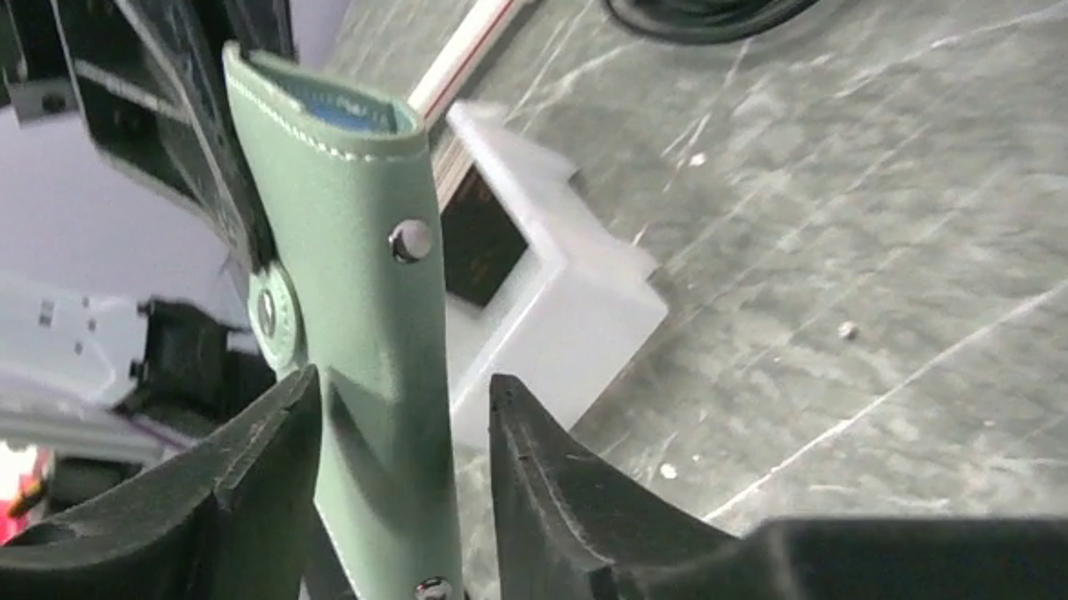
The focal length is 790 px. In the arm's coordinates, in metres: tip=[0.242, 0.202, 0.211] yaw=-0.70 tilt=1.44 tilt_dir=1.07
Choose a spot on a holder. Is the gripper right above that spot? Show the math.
Holder: at (368, 311)
Where the gripper would land: (930, 508)
Gap right in the image ≈ 0.017 m (measured parallel to the ground, though from here the point appears left of the landing spot)
Gap up in the image ≈ 0.004 m
Image right, in the arm's axes = (cos(yaw), sin(yaw)) = (cos(-0.70), sin(-0.70)) = (0.765, -0.644)
Image up, in the arm's axes = (-sin(yaw), cos(yaw)) = (0.644, 0.765)
Move = gap right × image right + gap up × image up = 0.017 × (0.765, -0.644) + 0.004 × (0.644, 0.765) = (0.016, -0.008) m
New position = tip + move = (0.242, 0.202) + (0.016, -0.008) = (0.258, 0.194) m
Distance to move = √(0.016² + (-0.008)²) = 0.018 m
Lined up (within 0.02 m)? 0.018 < 0.02, so yes
